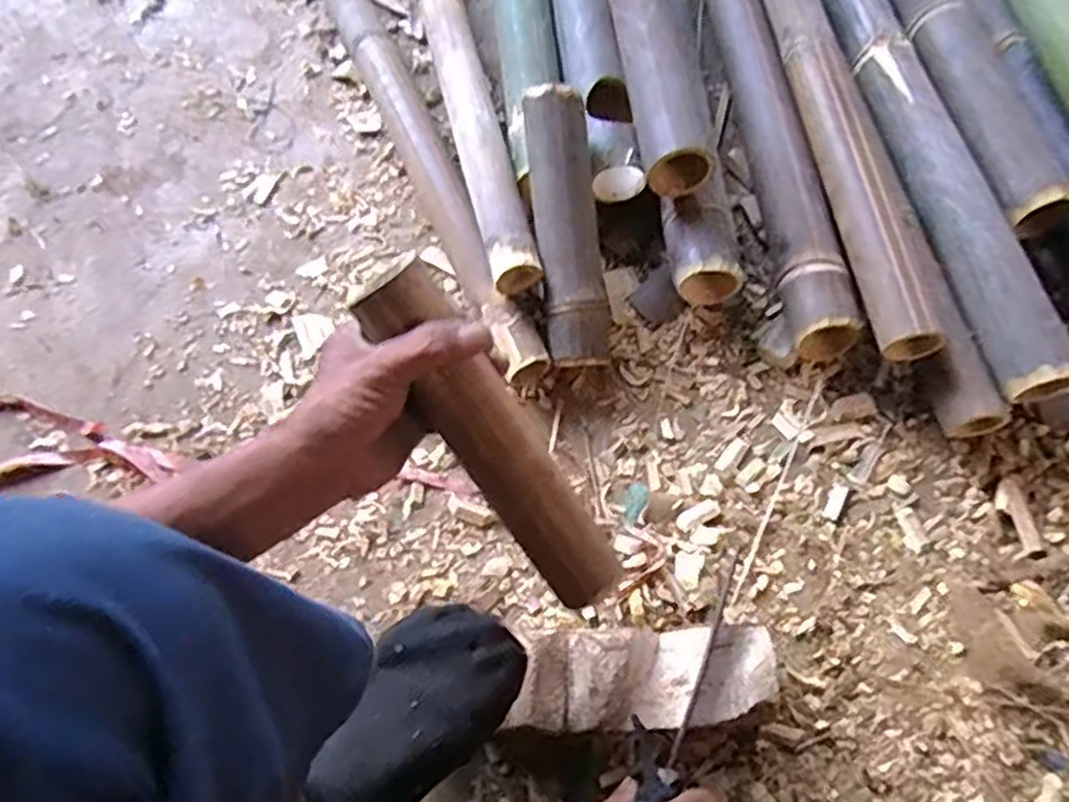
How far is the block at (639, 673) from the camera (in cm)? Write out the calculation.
Edge pixels: (522, 683), (777, 674)
Physical size ≈ 19.8 cm
Apparent size = sqrt((777 - 522)^2 + (683 - 674)^2) = 255 px
Focal length ≈ 750 px
Depth = focal length * physical size / apparent size = 750 * 19.8 / 255 = 58.2 cm
